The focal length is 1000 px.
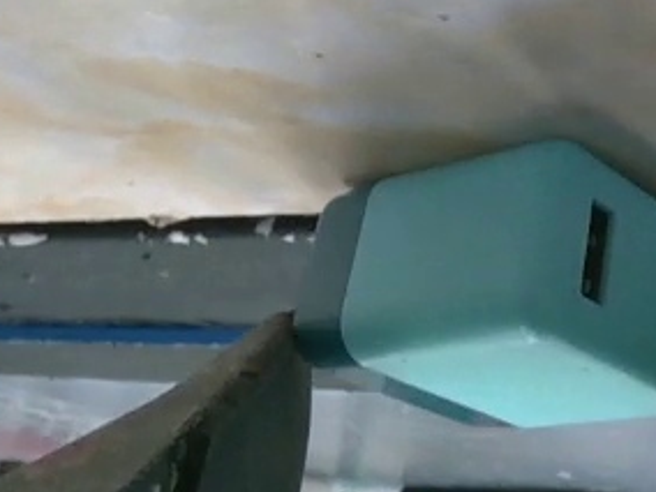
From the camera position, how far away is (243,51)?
113 mm

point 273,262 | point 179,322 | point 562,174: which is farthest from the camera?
point 179,322

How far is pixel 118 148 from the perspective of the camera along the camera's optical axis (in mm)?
150

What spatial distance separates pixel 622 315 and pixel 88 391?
61 millimetres

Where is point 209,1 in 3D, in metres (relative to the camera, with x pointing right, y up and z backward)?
(-0.011, 0.025, -0.103)

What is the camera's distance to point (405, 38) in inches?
4.02

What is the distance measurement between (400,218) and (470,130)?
16 mm

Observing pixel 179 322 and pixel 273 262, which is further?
pixel 179 322

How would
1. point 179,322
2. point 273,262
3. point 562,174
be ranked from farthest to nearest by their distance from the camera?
point 179,322 > point 273,262 > point 562,174

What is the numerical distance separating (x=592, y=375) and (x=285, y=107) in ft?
0.164

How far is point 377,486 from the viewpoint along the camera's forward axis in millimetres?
664

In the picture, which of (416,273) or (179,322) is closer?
(416,273)

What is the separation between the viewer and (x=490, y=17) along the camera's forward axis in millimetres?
95

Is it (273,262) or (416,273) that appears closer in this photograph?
(416,273)

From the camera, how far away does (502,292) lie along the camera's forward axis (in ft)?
0.370

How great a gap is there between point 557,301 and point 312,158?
0.143 ft

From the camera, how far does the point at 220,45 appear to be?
0.368 ft

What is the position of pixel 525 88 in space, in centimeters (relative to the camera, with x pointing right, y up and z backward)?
(2.2, 1.7, -10.8)

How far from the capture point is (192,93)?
0.415 ft

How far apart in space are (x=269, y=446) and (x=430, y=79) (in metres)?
0.056

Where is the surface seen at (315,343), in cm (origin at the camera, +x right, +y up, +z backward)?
(-0.1, -1.3, -13.9)

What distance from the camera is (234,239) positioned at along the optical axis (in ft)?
0.594
